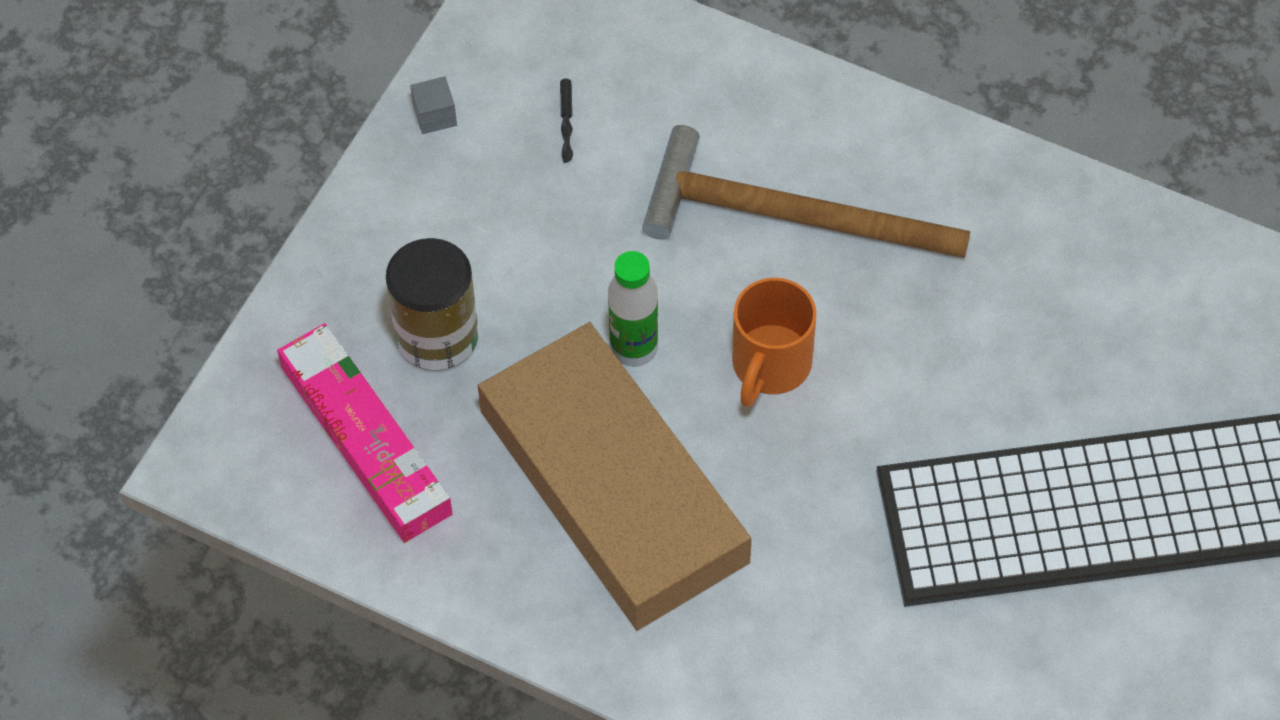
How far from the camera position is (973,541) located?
7.860ft

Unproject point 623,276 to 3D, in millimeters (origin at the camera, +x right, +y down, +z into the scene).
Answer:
(-14, -71, 2387)

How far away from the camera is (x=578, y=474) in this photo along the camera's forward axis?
238.9 centimetres

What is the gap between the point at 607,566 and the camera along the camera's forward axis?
234.7 cm

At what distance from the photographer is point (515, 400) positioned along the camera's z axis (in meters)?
2.42

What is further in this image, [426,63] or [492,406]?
[426,63]

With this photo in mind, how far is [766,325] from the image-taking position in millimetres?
2514

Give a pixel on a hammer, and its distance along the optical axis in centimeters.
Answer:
(780,205), 255.4 centimeters

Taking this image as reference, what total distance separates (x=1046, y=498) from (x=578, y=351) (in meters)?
0.42

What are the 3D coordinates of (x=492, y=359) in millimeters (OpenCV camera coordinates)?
(-131, 0, 2505)

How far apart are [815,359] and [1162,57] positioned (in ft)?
3.78

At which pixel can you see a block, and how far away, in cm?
(433,105), 259.9 cm

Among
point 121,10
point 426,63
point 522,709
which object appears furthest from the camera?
point 121,10

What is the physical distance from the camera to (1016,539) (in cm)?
239.6

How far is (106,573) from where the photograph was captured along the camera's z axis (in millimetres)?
3144

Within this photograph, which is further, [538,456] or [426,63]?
[426,63]

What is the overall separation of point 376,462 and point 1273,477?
2.519 ft

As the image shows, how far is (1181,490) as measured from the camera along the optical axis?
2.41 m

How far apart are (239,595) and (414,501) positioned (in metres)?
0.79
